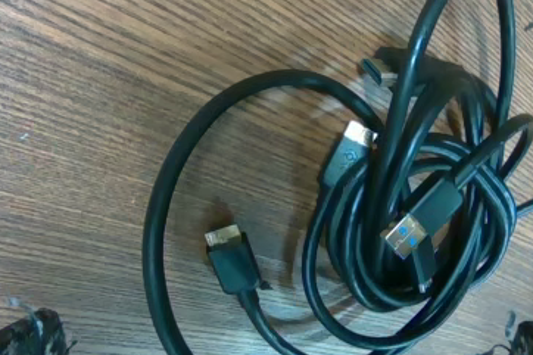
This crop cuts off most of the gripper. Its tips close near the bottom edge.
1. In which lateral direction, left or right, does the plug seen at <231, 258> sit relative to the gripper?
Left.
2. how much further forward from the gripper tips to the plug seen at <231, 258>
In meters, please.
~0.067 m.
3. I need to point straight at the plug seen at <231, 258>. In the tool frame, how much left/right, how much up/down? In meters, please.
0.021 m left / 0.029 m down.
